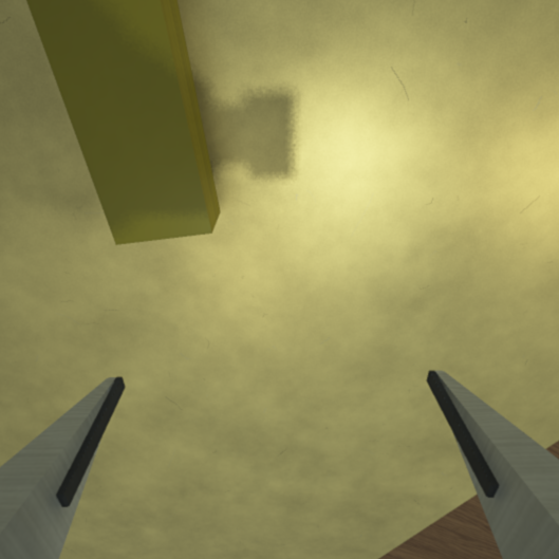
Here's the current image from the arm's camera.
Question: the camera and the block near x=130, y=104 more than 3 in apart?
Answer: Yep

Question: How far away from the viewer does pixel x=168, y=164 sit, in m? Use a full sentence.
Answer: The camera sees pixel x=168, y=164 at a depth of 0.184 m.

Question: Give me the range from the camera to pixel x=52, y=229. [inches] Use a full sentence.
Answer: The depth of pixel x=52, y=229 is 9.4 in.

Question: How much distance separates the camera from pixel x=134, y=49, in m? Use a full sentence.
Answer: From the viewpoint of this photo, pixel x=134, y=49 is 0.160 m away.

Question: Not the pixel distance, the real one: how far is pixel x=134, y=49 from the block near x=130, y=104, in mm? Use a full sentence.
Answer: The block near x=130, y=104 lies at a distance from pixel x=134, y=49 of about 23 mm.

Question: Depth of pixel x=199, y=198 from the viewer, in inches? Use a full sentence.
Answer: From the lens, pixel x=199, y=198 is about 7.6 in away.

